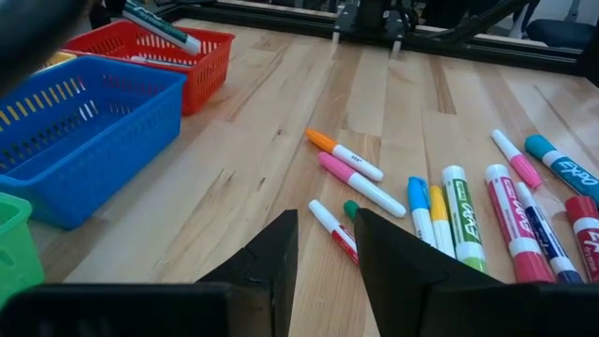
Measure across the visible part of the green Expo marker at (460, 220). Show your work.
Real span ≈ 1.6 cm
Endpoints: (451, 223), (474, 217)
Span in pixels = √((474 − 451)² + (223 − 217)²) = 24 px
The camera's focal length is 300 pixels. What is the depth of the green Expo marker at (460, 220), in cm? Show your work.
Distance = focal length × real span / span in pixels = 300 × 1.6 / 24 = 20.0 cm
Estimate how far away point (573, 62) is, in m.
0.485
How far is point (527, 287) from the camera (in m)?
0.037
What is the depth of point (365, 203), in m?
0.240
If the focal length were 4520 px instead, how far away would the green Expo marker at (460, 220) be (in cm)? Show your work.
Distance = focal length × real span / span in pixels = 4520 × 1.6 / 24 = 301.3 cm
